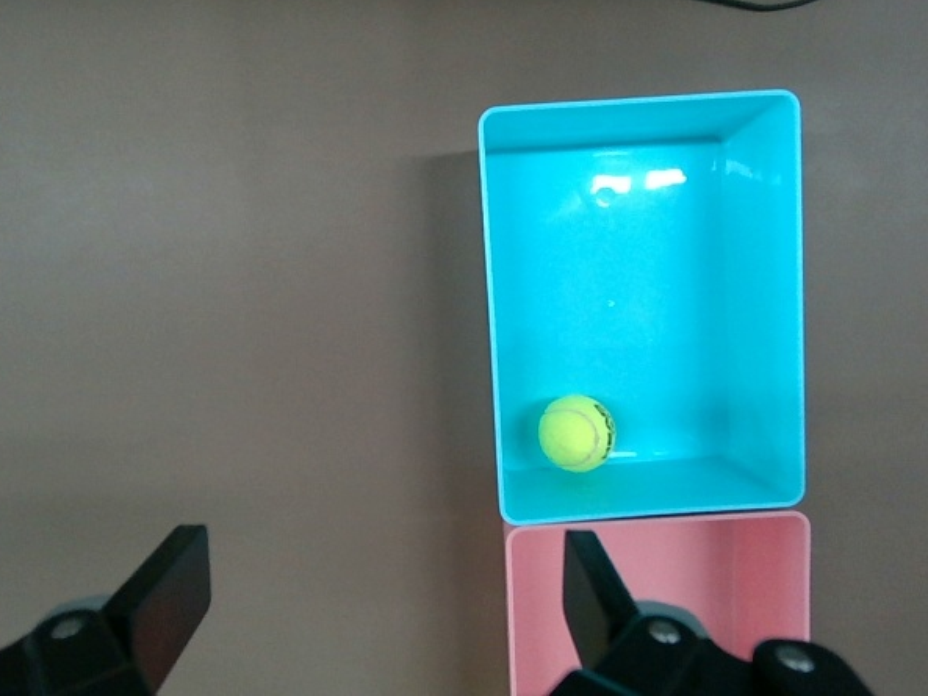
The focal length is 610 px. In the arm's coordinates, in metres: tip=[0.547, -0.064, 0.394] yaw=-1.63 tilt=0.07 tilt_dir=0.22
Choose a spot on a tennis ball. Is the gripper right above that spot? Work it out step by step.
Tennis ball: at (578, 432)
Where the gripper would land: (423, 365)
Offset right in the image ≈ 0.131 m
Offset up in the image ≈ -0.051 m
Image right, in the arm's axes = (cos(yaw), sin(yaw)) = (cos(-1.63), sin(-1.63)) = (-0.059, -0.998)
Image up, in the arm's axes = (-sin(yaw), cos(yaw)) = (0.998, -0.059)
Move = offset right * image right + offset up * image up = 0.131 * (-0.059, -0.998) + (-0.051) * (0.998, -0.059) = (-0.059, -0.128) m
Target = tip + move = (0.547, -0.064) + (-0.059, -0.128) = (0.488, -0.192) m
Distance to move = sqrt((-0.059)^2 + (-0.128)^2) = 0.141 m
Lined up (within 0.02 m)? 0.141 >= 0.02, so no
